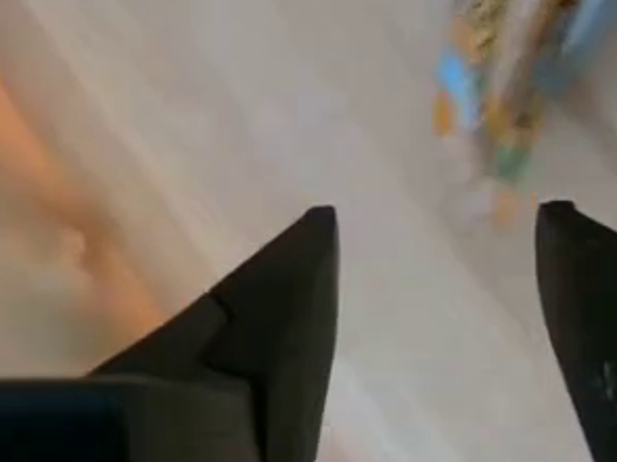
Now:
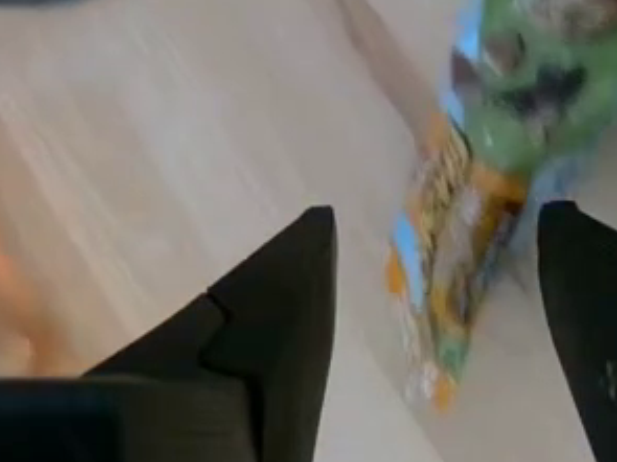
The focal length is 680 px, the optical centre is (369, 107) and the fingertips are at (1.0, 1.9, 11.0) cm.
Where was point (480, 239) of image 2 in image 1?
[536, 35]
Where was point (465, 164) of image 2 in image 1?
out of view
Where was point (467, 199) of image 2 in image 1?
out of view
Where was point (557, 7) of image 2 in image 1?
out of view
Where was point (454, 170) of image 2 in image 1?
out of view
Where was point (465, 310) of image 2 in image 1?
[524, 112]
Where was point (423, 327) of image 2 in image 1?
[476, 145]
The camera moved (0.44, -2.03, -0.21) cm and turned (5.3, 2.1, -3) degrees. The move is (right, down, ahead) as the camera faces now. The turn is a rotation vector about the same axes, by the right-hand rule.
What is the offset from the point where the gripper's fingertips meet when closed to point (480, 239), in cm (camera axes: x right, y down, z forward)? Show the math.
In image 1: (536, 35)
Lens distortion: small
With the camera's turn undone = (536, 35) rotated by (-5.3, -2.1, 3) degrees = (511, 107)
Parallax in y = 107 - 239 = -132 px
Pixels from centre = 107 - 107 = 0 px
Depth = (focal length · move down - pixels from centre · move ahead) / parallax = (680 · (-2.03) - 0 · (-0.21)) / (-132) = (-1380.4 - 0) / (-132) = -1380.4 / (-132) = 10.5 cm
Right of the camera = (x - centre x) · depth / focal length = (480 - 369) · 10.5 / 680 = 1.7 cm
Down from the camera = (y - centre y) · depth / focal length = (239 - 107) · 10.5 / 680 = 2.0 cm
Offset = (right, down, depth) - fingertips = (1.7, 2.0, 10.5) - (1.0, 1.9, 11.0) = (0.7, 0.1, -0.5) cm
Is that point where the fingertips would close? yes
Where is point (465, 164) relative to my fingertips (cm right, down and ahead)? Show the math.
In image 1: out of view, so can't triangulate
Depth ≈ 11.1 cm
Right of the camera = (x - centre x) · depth / focal length = (465 - 369) · 11.1 / 680 = 1.6 cm
Down from the camera = (y - centre y) · depth / focal length = (164 - 107) · 11.1 / 680 = 0.9 cm
Offset = (right, down, depth) - fingertips = (1.6, 0.9, 11.1) - (1.0, 1.9, 11.0) = (0.6, -1.0, 0.1) cm
Is that point where the fingertips would close? yes
